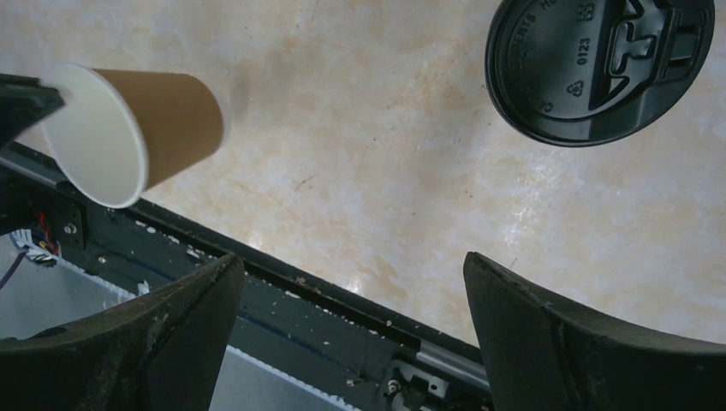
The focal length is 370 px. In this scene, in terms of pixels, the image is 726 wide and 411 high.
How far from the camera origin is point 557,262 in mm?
298

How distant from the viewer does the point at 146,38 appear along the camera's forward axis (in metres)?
0.341

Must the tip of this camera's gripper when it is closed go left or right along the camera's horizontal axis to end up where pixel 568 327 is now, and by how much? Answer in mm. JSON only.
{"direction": "right", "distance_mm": 47}

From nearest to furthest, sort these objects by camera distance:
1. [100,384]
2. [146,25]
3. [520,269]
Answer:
[100,384]
[520,269]
[146,25]

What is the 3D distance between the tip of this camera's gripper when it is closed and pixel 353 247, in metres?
0.206

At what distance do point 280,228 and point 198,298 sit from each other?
27.2 cm

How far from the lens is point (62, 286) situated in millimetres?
527

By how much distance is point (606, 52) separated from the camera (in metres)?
0.158

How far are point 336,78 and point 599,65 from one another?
19.3 centimetres

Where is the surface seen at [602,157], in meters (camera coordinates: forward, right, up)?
(0.261, 0.170, 0.036)

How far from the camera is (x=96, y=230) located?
0.462 metres

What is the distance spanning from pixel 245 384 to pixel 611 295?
0.426m

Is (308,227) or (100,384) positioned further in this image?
(308,227)

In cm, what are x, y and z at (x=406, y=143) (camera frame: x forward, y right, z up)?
(30.2, 3.5, 5.3)

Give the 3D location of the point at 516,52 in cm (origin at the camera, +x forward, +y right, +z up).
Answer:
(17.0, 7.1, 7.2)

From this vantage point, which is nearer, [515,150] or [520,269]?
[515,150]

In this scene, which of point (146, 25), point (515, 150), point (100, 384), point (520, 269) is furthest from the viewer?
point (146, 25)

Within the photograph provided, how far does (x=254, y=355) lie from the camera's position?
1.471 feet

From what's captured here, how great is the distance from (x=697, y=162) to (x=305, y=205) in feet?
0.989

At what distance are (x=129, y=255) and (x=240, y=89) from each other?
0.902 feet

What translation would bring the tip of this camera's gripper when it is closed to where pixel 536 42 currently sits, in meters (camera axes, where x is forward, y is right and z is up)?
(0.016, 0.082, 0.095)

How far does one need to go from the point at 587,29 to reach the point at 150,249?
47.2 cm

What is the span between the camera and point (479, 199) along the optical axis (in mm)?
300

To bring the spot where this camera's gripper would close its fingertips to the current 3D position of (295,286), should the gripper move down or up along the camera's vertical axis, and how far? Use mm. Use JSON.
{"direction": "down", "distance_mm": 65}

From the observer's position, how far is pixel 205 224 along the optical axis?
1.327 feet

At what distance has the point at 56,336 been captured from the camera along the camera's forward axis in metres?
0.069

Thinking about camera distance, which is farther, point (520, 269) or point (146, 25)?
point (146, 25)
